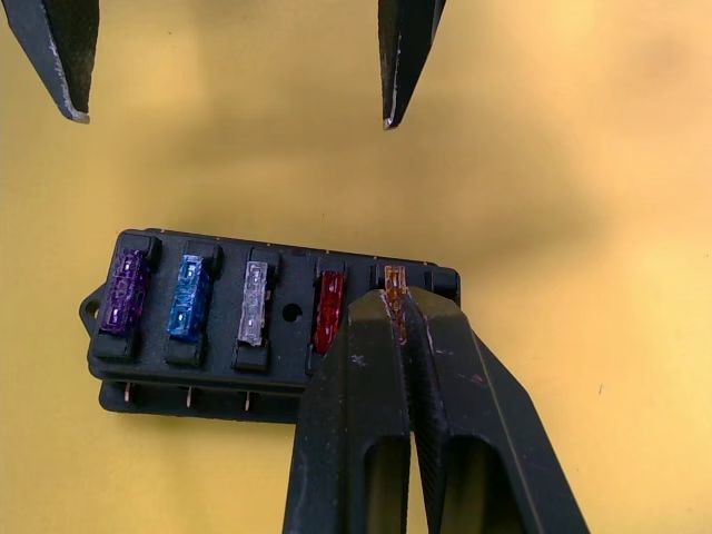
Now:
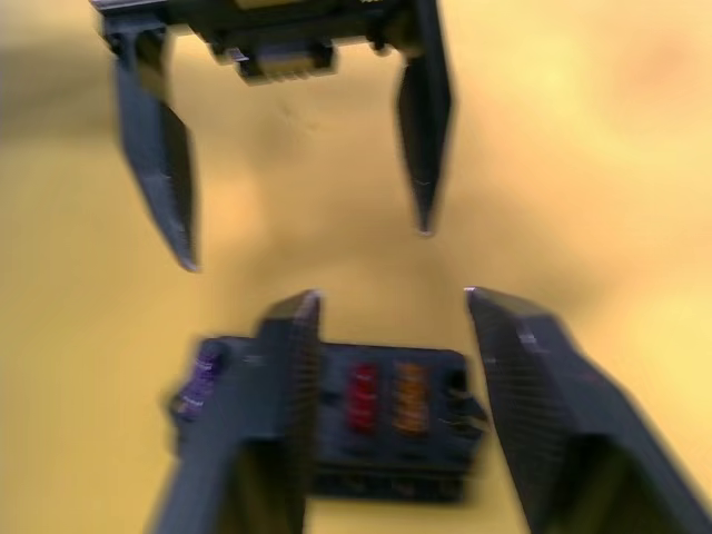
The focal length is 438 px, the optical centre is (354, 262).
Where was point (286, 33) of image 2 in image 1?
out of view
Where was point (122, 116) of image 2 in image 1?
out of view
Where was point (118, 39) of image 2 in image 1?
out of view
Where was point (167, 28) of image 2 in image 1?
out of view
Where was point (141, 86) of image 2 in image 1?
out of view
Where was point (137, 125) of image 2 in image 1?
out of view
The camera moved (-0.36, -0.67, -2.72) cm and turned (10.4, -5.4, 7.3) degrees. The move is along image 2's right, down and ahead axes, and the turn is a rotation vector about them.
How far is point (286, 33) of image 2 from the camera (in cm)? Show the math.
Same point in image 1: out of view, so can't triangulate
Depth ≈ 13.9 cm
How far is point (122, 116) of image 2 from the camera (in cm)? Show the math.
Same point in image 1: out of view, so can't triangulate
Depth ≈ 13.3 cm
